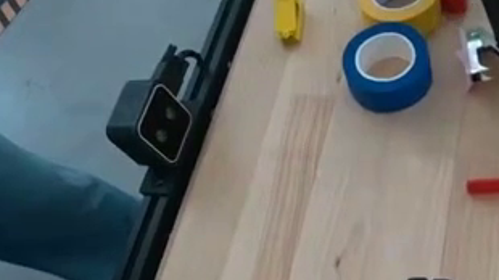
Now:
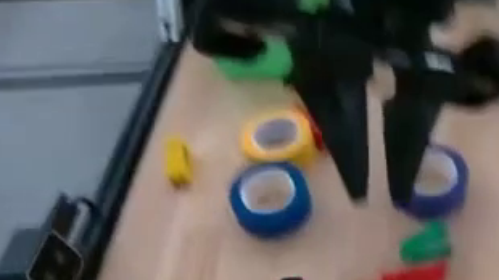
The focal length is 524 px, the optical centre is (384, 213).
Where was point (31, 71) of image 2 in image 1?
out of view
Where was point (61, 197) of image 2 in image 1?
[170, 48]
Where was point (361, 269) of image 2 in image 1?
[482, 156]
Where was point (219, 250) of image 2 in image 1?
[328, 119]
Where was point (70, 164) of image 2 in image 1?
[181, 15]
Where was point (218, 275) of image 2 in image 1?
[326, 147]
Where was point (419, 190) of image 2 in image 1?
out of view
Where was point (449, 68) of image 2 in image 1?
out of view
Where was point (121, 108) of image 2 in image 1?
out of view
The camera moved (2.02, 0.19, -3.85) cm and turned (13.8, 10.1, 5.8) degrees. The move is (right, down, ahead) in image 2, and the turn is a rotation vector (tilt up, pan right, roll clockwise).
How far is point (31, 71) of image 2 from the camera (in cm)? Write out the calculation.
Match in image 1: out of view, so can't triangulate
Depth ~ 199.1 cm
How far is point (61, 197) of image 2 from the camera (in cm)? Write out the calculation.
Match in image 1: (170, 48)
Lens distortion: small
Without the rotation = (170, 48) rotated by (-13.8, -10.1, -5.8) degrees = (54, 198)
Shift in x = 54 - 61 = -7 px, too small to triangulate
Depth ~ 39.8 cm
